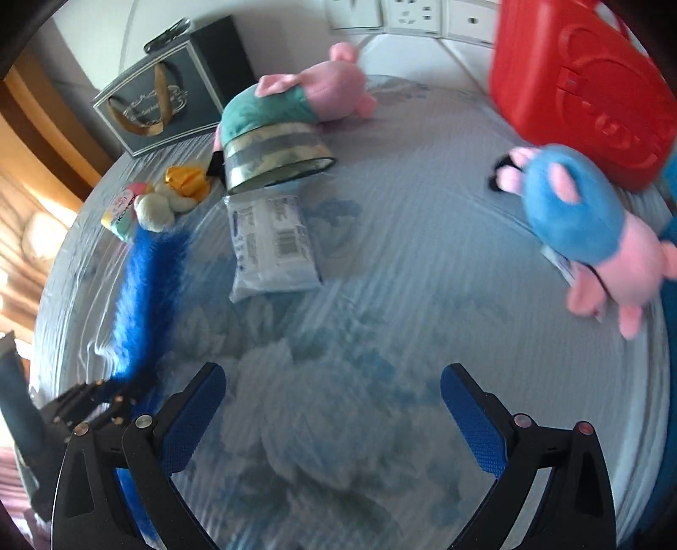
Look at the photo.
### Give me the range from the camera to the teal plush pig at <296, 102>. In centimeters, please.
20.5

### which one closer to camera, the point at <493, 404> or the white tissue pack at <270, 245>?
point at <493, 404>

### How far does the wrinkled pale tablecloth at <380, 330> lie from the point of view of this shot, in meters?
0.181

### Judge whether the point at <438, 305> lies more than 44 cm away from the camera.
nope

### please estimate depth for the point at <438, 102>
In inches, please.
10.9

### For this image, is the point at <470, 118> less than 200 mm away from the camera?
nope

